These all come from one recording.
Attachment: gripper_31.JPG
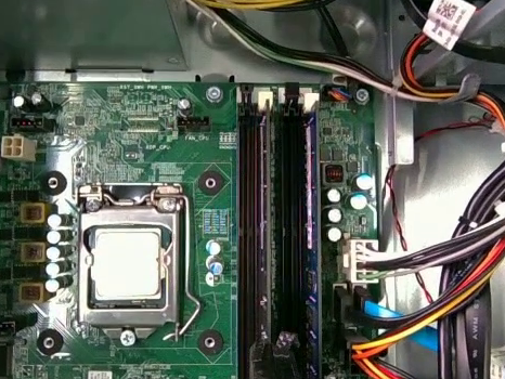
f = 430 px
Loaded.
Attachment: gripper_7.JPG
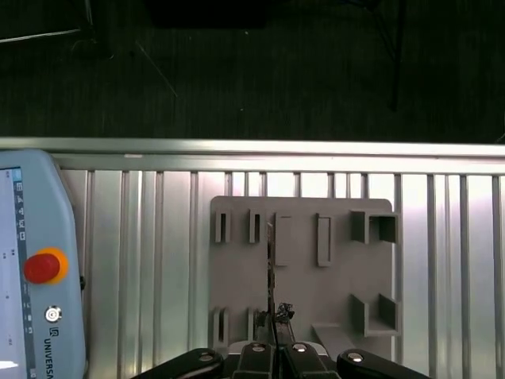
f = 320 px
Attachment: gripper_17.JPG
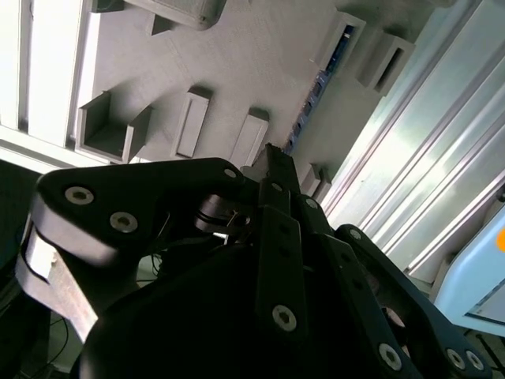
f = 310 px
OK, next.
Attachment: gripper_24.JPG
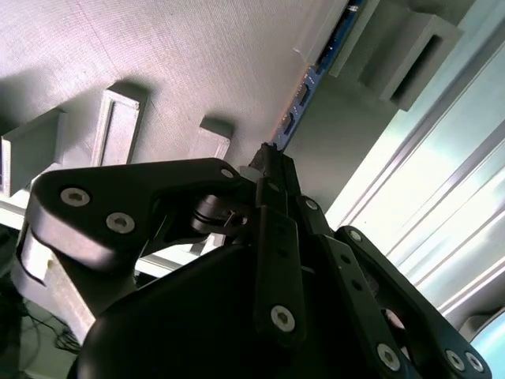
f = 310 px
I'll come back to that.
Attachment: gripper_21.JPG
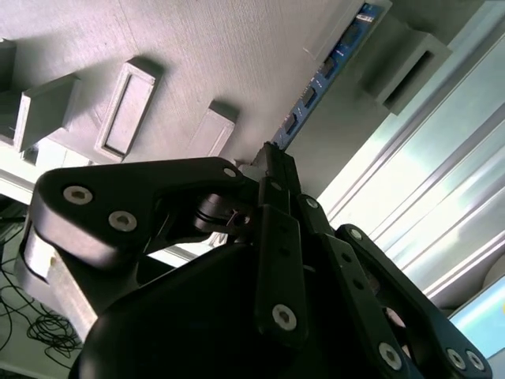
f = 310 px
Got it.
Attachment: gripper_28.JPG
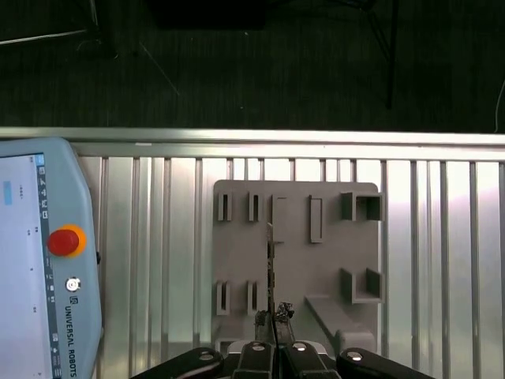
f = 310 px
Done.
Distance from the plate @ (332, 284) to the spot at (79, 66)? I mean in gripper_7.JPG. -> 48.2 inches
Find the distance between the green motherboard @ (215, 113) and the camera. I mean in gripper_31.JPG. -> 8.3 inches
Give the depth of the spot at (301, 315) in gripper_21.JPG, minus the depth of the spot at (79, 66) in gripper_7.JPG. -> -43.0 inches
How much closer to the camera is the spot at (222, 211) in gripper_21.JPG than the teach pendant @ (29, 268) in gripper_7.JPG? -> 7.5 inches
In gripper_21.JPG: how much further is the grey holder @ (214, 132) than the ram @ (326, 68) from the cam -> 1.2 inches
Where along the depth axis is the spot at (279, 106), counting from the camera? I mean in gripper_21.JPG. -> 6.9 inches
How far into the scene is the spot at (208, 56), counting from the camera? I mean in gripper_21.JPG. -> 6.4 inches
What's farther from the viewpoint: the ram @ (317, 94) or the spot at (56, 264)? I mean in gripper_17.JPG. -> the ram @ (317, 94)
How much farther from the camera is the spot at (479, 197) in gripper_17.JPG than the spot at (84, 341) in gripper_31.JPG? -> 3.3 inches
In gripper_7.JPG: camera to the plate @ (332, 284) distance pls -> 13.9 inches
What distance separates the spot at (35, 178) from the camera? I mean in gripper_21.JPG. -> 8.5 inches
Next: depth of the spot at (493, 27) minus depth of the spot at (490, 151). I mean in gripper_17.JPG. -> -1.8 inches
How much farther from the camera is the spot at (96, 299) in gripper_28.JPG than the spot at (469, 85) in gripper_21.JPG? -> 7.2 inches
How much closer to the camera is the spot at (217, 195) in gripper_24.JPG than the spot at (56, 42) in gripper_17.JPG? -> 4.8 inches
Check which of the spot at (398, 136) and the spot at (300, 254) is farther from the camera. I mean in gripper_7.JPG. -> the spot at (398, 136)
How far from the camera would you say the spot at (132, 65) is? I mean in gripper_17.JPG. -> 8.9 inches
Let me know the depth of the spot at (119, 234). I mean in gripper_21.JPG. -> 2.7 inches
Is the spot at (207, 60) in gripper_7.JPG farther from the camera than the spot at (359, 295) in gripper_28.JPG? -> yep
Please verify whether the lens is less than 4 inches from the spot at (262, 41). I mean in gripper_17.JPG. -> nope
